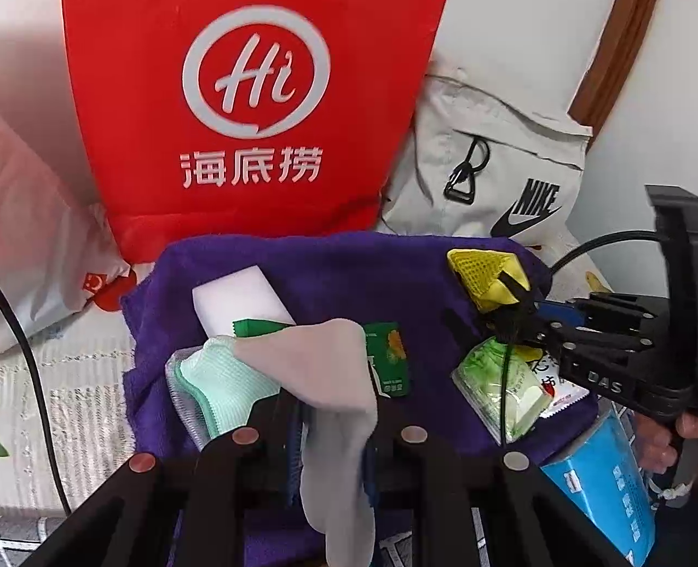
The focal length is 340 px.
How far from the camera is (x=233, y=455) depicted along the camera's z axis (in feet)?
0.224

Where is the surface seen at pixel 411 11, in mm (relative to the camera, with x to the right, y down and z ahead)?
(42, -164, 151)

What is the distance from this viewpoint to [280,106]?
180 millimetres

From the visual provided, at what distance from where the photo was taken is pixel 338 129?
208 millimetres

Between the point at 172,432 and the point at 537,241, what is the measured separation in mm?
449

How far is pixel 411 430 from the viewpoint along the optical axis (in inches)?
3.21

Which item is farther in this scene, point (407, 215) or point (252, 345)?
point (407, 215)

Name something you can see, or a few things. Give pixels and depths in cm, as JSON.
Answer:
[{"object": "white sponge block", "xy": [243, 300], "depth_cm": 20.7}, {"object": "red paper bag", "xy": [253, 69], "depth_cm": 15.5}, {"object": "purple towel", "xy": [342, 278], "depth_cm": 27.8}, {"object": "mint cloth", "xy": [220, 375], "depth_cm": 13.5}, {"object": "grey sock", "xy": [330, 398], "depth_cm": 8.9}]

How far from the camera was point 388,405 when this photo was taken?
0.095 m

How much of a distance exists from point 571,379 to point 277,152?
22.3cm

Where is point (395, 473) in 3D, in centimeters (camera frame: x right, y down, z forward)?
(1.2, 4.5, 7.1)

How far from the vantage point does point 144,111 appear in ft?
0.492

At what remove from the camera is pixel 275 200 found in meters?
0.238

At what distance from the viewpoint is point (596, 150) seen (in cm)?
50.0

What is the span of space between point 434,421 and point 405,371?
43 millimetres

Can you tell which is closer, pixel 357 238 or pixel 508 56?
pixel 357 238

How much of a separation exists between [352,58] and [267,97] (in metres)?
0.056

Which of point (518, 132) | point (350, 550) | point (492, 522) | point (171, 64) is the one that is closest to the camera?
point (492, 522)
